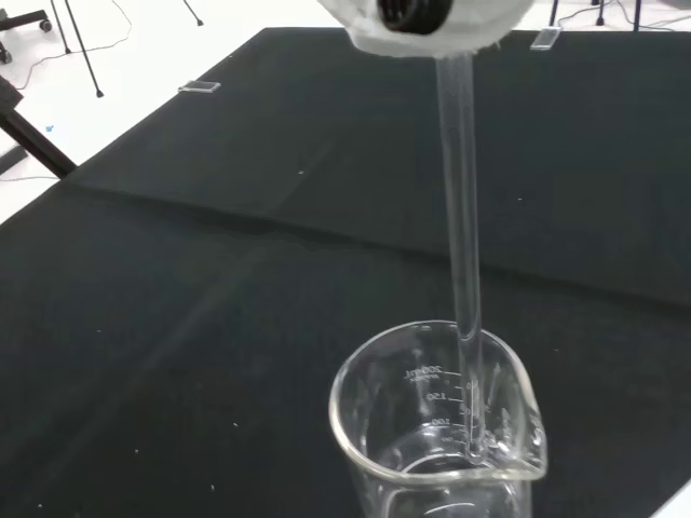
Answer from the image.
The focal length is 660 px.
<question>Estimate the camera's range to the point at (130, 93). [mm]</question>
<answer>2650mm</answer>
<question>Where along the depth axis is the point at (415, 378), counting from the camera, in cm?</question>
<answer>25.8cm</answer>
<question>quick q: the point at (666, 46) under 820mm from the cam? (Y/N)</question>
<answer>Y</answer>
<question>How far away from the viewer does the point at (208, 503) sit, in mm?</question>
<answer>316mm</answer>
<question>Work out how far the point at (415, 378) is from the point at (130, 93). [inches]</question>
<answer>104.4in</answer>
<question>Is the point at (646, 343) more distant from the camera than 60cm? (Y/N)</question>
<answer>N</answer>
